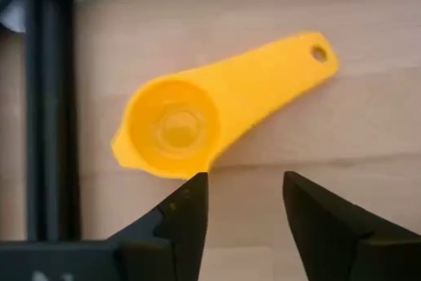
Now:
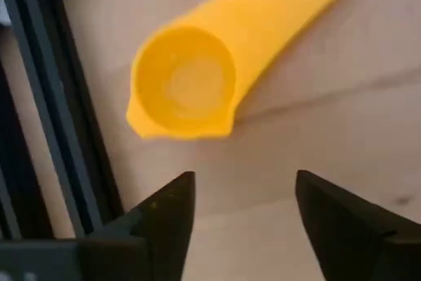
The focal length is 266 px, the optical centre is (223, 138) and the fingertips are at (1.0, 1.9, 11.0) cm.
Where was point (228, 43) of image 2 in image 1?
[218, 102]
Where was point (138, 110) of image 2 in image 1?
[125, 140]
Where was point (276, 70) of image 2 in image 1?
[253, 134]
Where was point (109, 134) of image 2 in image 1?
[85, 153]
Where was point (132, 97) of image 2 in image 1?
[122, 127]
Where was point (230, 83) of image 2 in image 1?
[213, 135]
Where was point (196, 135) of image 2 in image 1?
[173, 175]
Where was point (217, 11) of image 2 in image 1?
[213, 75]
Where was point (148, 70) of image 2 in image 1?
[142, 108]
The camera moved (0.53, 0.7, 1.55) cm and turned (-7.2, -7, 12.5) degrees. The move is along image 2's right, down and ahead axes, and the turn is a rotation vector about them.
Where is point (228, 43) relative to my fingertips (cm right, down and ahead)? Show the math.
Match in image 1: (218, 102)
Lens distortion: small
Corrected for the turn = (218, 102) rotated by (7.2, 7, -12.5) degrees = (239, 66)
Shift in y = 66 − 43 = 23 px
Pixels from centre = 66 − 138 = -72 px
Depth = (focal length × move down − pixels from centre × move ahead) ÷ shift = (266 × 0.7 − (-72) × 1.55) ÷ 23 = (186.2 − (-111.6)) ÷ 23 = 297.8 ÷ 23 = 12.9 cm
Right of the camera = (x − centre x) × depth ÷ focal length = (228 − 223) × 12.9 ÷ 266 = 0.2 cm
Down from the camera = (y − centre y) × depth ÷ focal length = (43 − 138) × 12.9 ÷ 266 = -4.6 cm
From the fingertips = (right, down, depth) − fingertips = (0.2, -4.6, 12.9) − (1.0, 1.9, 11.0) = (-0.8, -6.5, 1.9) cm
Would the fingertips close on that exact spot? no
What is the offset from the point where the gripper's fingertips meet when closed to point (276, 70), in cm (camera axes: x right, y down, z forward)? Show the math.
Match in image 1: (253, 134)
Lens distortion: small
Corrected for the turn = (253, 134) rotated by (7.2, 7, -12.5) degrees = (282, 90)
Shift in y = 90 − 70 = 20 px
Pixels from centre = 90 − 138 = -48 px
Depth = (focal length × move down − pixels from centre × move ahead) ÷ shift = (266 × 0.7 − (-48) × 1.55) ÷ 20 = (186.2 − (-74.4)) ÷ 20 = 260.6 ÷ 20 = 13.0 cm
Right of the camera = (x − centre x) × depth ÷ focal length = (276 − 223) × 13.0 ÷ 266 = 2.6 cm
Down from the camera = (y − centre y) × depth ÷ focal length = (70 − 138) × 13.0 ÷ 266 = -3.3 cm
From the fingertips = (right, down, depth) − fingertips = (2.6, -3.3, 13.0) − (1.0, 1.9, 11.0) = (1.6, -5.2, 2.0) cm
Would the fingertips close on that exact spot? no
